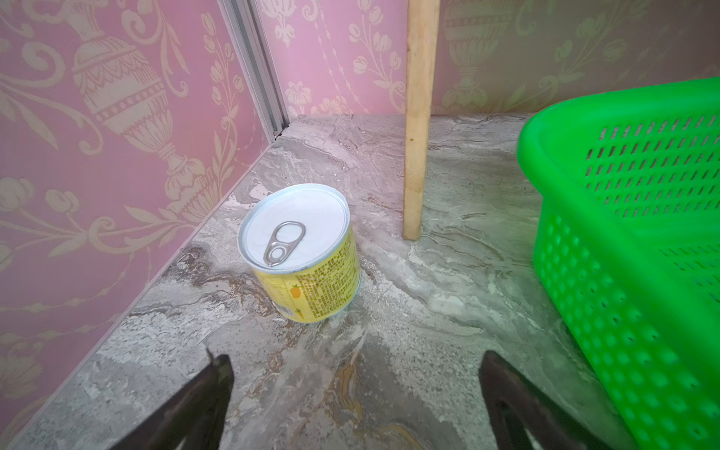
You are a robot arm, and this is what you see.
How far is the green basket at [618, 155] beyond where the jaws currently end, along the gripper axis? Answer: 10.8 centimetres.
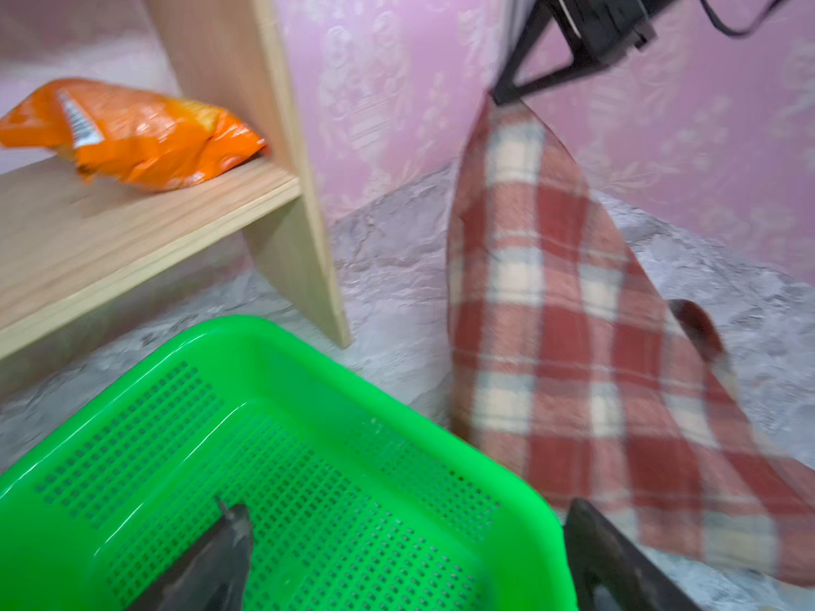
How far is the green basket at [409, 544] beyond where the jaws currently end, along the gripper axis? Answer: 13.5 centimetres.
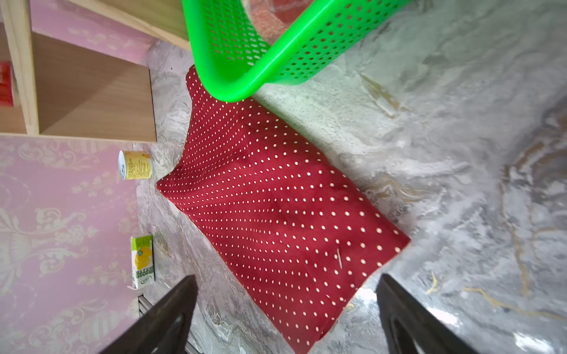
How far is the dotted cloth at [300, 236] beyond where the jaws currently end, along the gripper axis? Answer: 10.4 centimetres.
